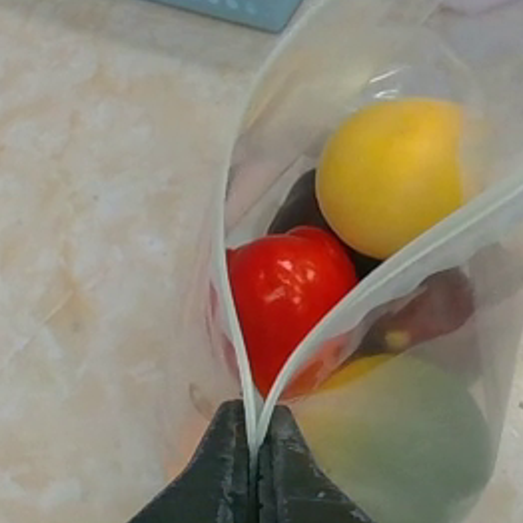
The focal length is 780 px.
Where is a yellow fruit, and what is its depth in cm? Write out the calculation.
Pixel: (388, 180)
Edges: (316, 176), (462, 180)
Apparent span = √((462 - 316)² + (180 - 176)²) = 146 px
True span ≈ 4.9 cm
Distance = focal length × true span / apparent span = 780 × 4.9 / 146 = 26.2 cm
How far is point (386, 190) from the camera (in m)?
0.257
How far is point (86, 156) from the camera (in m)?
0.501
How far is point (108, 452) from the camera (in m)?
0.419
